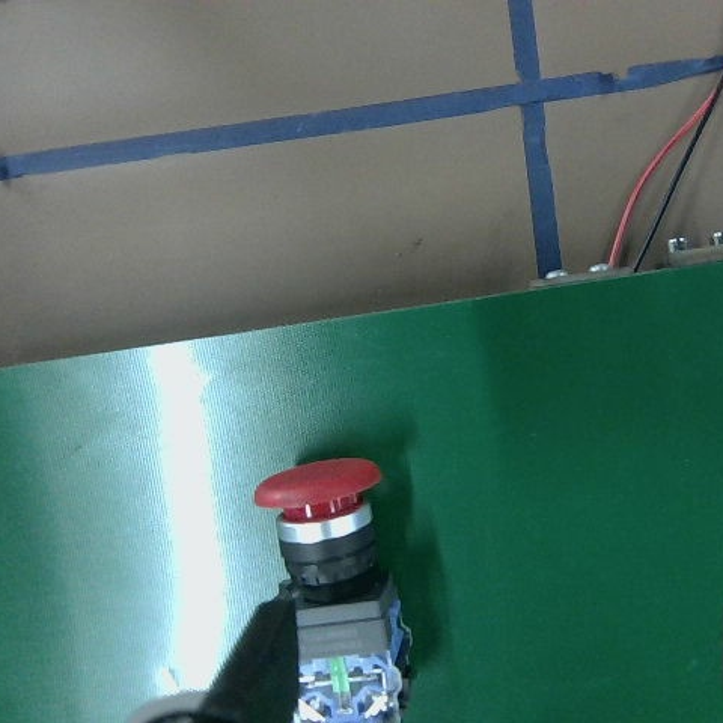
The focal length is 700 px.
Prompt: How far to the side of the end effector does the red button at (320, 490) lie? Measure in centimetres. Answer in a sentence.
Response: To be in line with the red button at (320, 490), the fingertips should slide 5.4 centimetres to the left.

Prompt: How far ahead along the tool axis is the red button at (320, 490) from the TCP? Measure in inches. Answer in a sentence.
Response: Only counting the approach direction, the red button at (320, 490) is forward of the fingertip plane by 2.3 inches.

